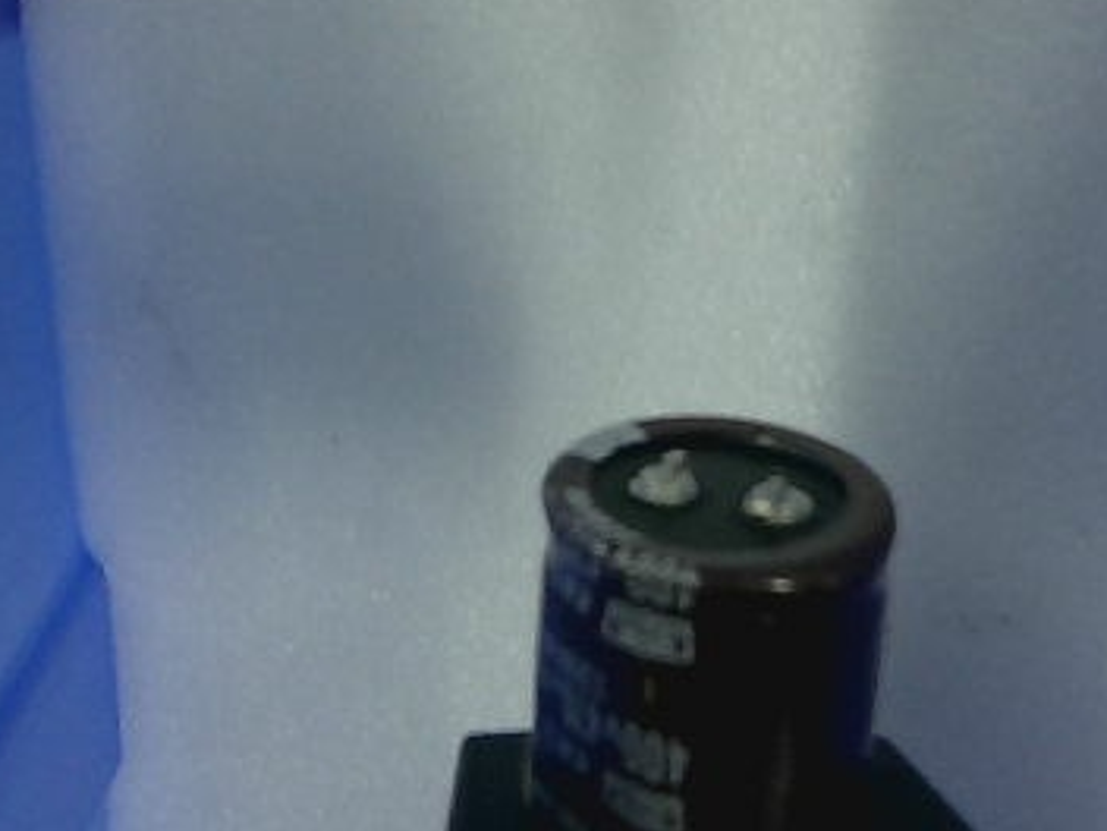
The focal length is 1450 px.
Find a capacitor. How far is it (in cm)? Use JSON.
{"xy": [712, 577], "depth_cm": 11.6}
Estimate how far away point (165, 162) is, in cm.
20.6
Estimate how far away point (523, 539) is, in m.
0.225
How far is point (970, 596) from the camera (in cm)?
23.0
